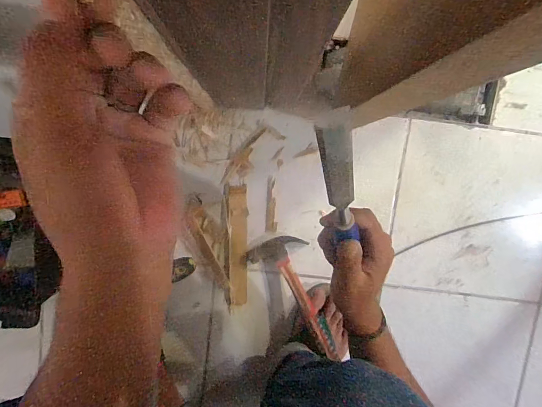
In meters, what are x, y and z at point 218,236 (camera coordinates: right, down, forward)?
(-0.092, 0.058, 0.594)

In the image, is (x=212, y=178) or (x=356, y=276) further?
(x=212, y=178)

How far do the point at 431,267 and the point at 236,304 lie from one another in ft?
1.158

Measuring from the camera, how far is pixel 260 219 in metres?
0.595

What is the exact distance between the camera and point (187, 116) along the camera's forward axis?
1.836 feet

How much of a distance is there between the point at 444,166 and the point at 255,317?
0.422 meters

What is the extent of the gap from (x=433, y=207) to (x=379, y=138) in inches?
6.02

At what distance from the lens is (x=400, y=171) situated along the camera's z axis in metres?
0.600

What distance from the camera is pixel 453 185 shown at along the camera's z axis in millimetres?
586

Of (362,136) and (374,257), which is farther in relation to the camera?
(362,136)

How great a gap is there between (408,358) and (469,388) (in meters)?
0.122

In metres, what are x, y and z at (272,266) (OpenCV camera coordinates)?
(0.003, 0.110, 0.596)

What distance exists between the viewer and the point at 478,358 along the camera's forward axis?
0.616 m

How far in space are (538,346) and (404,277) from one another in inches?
10.76

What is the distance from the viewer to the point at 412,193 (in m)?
0.596

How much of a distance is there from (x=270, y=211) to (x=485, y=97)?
419mm

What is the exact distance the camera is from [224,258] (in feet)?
1.961

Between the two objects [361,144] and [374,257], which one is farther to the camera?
[361,144]

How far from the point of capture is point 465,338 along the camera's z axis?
611 millimetres

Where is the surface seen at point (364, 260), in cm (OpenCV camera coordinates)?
(9.0, 5.4, 32.7)

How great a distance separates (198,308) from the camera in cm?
61.0
